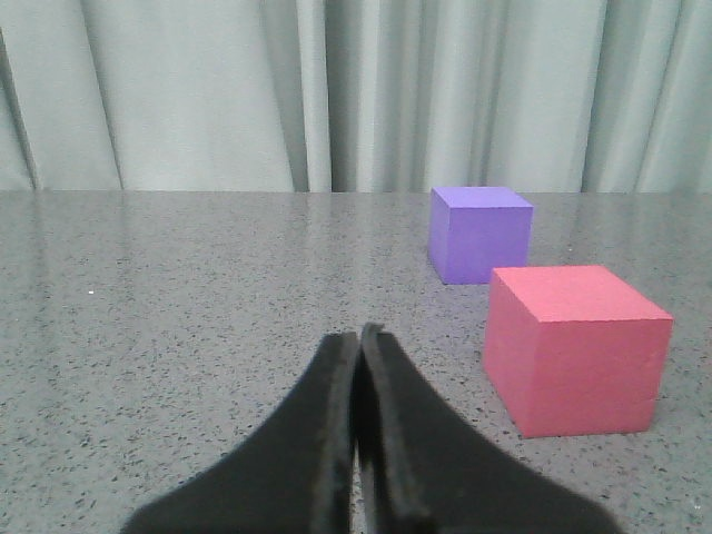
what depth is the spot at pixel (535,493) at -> 62 mm
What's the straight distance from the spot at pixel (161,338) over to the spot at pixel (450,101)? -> 443 mm
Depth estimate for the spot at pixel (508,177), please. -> 680 mm
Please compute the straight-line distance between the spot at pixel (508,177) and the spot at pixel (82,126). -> 499 mm
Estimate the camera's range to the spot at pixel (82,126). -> 608 mm
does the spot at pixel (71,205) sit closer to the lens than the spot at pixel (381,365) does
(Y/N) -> N
